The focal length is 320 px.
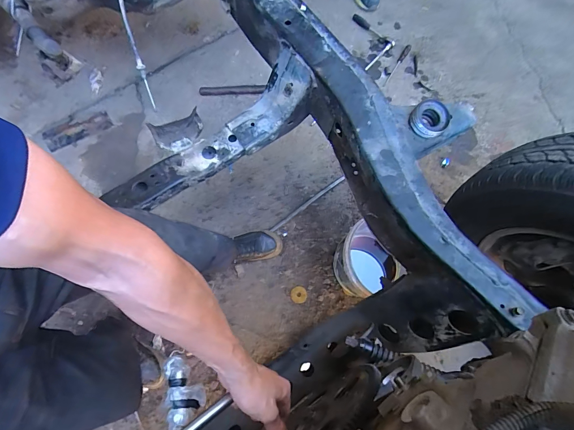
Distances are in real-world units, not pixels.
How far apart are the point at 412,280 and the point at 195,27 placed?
4.640ft

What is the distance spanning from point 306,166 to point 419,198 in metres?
0.72

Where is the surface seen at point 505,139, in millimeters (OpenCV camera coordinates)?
(1011, -349, 1464)

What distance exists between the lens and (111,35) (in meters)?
1.37

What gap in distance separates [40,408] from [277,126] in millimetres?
758

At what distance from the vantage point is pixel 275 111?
0.87m

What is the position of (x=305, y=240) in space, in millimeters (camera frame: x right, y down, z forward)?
(70, 96, 1204)

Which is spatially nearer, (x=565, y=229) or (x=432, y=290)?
(x=432, y=290)

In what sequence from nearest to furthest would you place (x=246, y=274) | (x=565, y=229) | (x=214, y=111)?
(x=565, y=229) < (x=246, y=274) < (x=214, y=111)

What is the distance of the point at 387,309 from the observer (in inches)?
27.05

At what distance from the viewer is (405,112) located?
31.52 inches

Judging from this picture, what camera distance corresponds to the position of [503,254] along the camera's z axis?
92.4cm

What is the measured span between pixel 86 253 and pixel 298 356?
63.7 cm

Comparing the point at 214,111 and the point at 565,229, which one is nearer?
the point at 565,229

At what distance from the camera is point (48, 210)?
0.685 feet

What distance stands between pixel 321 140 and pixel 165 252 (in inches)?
44.42

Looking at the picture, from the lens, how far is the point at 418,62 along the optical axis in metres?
1.67

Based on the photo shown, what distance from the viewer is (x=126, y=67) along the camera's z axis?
1.39m

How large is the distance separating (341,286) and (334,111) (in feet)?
2.14

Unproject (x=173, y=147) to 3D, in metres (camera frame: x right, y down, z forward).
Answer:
(-0.306, -0.182, 0.854)

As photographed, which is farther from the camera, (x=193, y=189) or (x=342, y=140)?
(x=193, y=189)

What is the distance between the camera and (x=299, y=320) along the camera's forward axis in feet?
3.64

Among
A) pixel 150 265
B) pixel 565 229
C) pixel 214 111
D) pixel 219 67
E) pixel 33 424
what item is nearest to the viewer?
pixel 150 265
